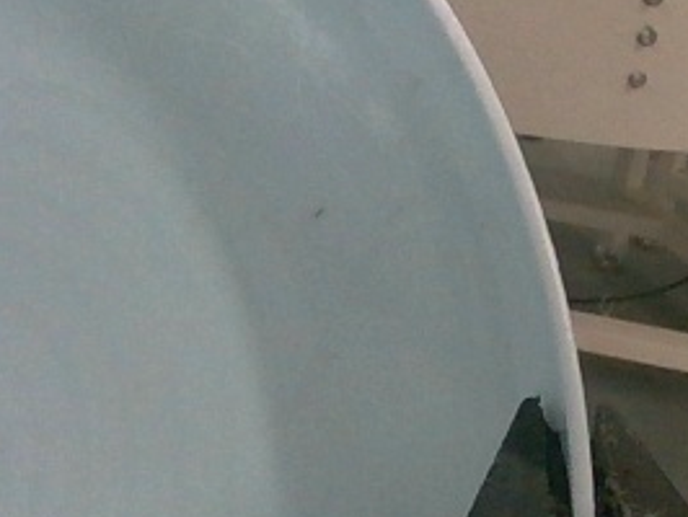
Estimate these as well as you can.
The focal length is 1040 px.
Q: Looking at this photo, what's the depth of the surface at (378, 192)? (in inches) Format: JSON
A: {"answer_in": 4.4}
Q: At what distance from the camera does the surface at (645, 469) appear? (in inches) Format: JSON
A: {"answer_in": 3.4}
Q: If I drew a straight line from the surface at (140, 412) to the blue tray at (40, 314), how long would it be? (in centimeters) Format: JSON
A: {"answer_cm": 2.1}
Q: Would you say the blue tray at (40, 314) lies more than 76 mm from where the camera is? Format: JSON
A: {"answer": true}
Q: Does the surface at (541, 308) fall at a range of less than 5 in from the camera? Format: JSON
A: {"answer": true}
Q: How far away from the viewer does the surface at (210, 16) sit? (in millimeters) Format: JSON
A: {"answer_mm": 126}
